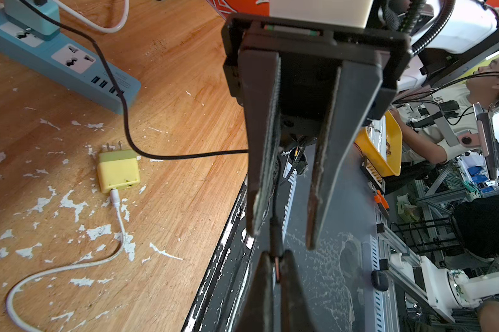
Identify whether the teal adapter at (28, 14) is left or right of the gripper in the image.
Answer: Left.
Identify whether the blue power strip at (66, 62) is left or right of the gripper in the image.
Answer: Left.
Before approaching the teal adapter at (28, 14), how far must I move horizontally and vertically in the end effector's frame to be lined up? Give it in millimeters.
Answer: 286 mm to the left and 99 mm up.
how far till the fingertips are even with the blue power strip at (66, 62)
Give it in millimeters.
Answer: 231 mm.
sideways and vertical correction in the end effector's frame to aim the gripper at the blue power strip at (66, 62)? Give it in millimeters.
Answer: 275 mm to the left and 48 mm up.
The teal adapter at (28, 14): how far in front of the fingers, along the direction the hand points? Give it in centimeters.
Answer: 21.9 cm.
